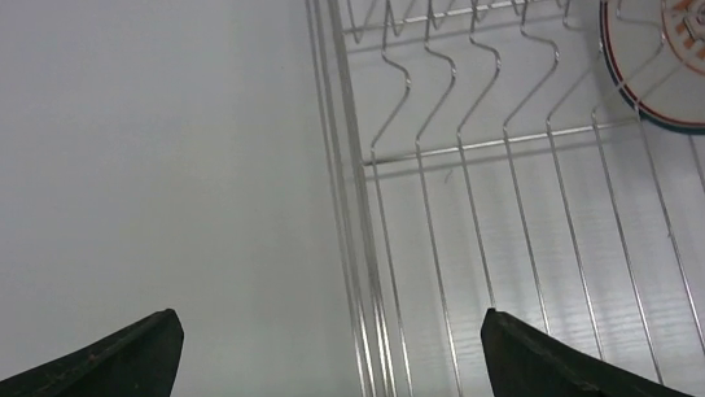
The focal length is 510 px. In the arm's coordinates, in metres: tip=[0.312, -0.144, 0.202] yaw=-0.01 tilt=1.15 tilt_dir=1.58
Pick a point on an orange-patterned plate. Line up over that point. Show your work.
Orange-patterned plate: at (682, 7)
Spot straight below the gripper: (360, 369)
Gap right in the picture ≈ 0.215 m
Gap up in the picture ≈ 0.219 m
Picture right, in the arm's axes = (cos(yaw), sin(yaw)) = (cos(-0.01), sin(-0.01)) = (1.000, -0.010)
Picture up, in the arm's axes = (-sin(yaw), cos(yaw)) = (0.010, 1.000)
Move = gap right × picture right + gap up × picture up = 0.215 × (1.000, -0.010) + 0.219 × (0.010, 1.000) = (0.217, 0.217) m
Goal = tip + move = (0.312, -0.144) + (0.217, 0.217) = (0.529, 0.073) m
Length of the move = √(0.217² + 0.217²) = 0.307 m
Lined up already (within 0.02 m)? 0.307 ≥ 0.02, so no
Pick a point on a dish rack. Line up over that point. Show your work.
Dish rack: at (498, 175)
Spot straight below the gripper: (360, 369)
Gap right in the picture ≈ 0.102 m
Gap up in the picture ≈ 0.134 m
Picture right, in the arm's axes = (cos(yaw), sin(yaw)) = (cos(-0.01), sin(-0.01)) = (1.000, -0.010)
Picture up, in the arm's axes = (-sin(yaw), cos(yaw)) = (0.010, 1.000)
Move = gap right × picture right + gap up × picture up = 0.102 × (1.000, -0.010) + 0.134 × (0.010, 1.000) = (0.103, 0.133) m
Goal = tip + move = (0.312, -0.144) + (0.103, 0.133) = (0.415, -0.011) m
Length of the move = √(0.103² + 0.133²) = 0.168 m
Lined up already (within 0.02 m)? 0.168 ≥ 0.02, so no
